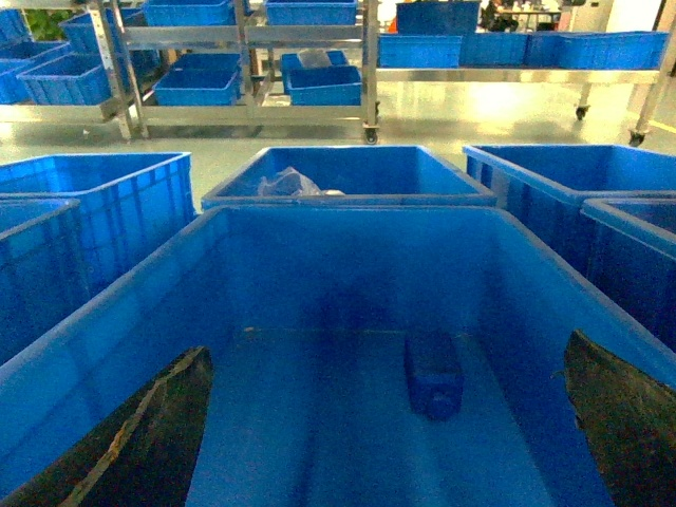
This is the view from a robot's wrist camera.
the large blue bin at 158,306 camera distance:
326 mm.
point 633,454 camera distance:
79 mm.
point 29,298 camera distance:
433 mm.
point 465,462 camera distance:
341 mm.
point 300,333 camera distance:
512 mm.
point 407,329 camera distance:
506 mm.
